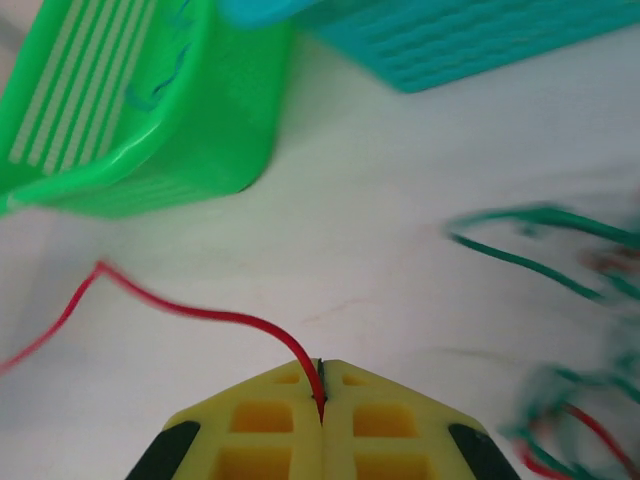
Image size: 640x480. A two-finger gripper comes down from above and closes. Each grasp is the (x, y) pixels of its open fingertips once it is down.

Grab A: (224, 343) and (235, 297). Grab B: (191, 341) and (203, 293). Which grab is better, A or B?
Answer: A

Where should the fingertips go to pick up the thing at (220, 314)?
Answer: [[232, 347], [247, 295]]

